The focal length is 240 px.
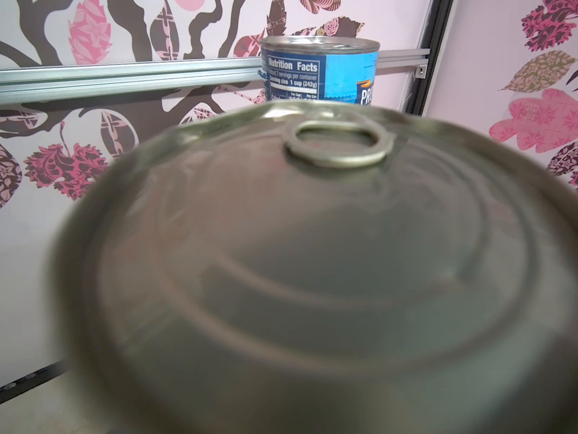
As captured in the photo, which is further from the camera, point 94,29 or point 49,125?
point 49,125

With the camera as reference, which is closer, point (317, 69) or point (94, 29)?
point (317, 69)

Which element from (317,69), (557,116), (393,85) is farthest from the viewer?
(393,85)

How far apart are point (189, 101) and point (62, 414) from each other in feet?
1.61

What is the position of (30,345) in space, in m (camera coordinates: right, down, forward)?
(-0.427, 0.199, 0.468)

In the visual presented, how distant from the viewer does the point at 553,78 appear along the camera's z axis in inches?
14.99

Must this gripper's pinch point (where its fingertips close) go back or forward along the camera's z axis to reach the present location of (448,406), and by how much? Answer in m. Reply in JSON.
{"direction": "back", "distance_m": 0.038}

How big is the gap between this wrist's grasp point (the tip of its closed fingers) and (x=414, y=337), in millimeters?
49

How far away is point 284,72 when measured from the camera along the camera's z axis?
14.9cm

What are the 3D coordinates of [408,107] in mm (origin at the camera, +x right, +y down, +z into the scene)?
(335, -285, 629)

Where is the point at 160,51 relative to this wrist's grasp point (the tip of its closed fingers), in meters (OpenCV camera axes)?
(-0.184, -0.260, 0.250)

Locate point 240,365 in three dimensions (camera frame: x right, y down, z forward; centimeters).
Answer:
(-1.8, 5.4, 9.9)

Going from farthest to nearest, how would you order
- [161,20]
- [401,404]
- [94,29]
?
[161,20] > [94,29] > [401,404]

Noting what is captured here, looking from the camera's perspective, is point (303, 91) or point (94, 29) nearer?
point (303, 91)

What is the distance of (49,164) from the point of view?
361 millimetres

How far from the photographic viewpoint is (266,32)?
39.1 cm

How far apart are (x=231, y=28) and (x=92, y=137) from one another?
246mm

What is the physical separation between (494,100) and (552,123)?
113mm

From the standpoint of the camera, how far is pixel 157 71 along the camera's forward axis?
1.108 ft

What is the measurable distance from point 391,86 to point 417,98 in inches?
3.58

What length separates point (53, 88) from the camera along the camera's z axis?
30.2 cm

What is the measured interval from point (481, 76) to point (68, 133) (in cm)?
74.9

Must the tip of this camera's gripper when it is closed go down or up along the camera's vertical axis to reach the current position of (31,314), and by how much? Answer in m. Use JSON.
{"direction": "down", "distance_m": 0.098}

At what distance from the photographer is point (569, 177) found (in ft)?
1.32

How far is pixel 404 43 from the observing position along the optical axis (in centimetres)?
52.6

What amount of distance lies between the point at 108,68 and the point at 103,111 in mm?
60

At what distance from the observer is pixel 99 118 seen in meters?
0.36
